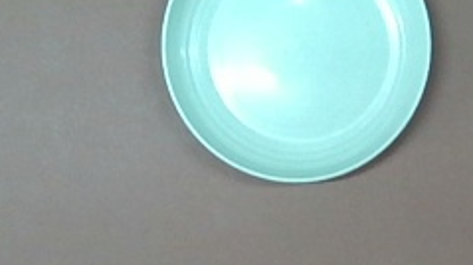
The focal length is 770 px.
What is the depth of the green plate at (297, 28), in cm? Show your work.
Real span ≈ 19.9 cm
Opposite edges: (163, 45), (430, 45)
Span in pixels = 430 - 163 = 267 px
Depth = focal length × real span / span in pixels = 770 × 19.9 / 267 = 57.4 cm
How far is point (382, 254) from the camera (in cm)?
61.0
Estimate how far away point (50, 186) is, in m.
0.610
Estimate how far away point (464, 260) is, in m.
0.608
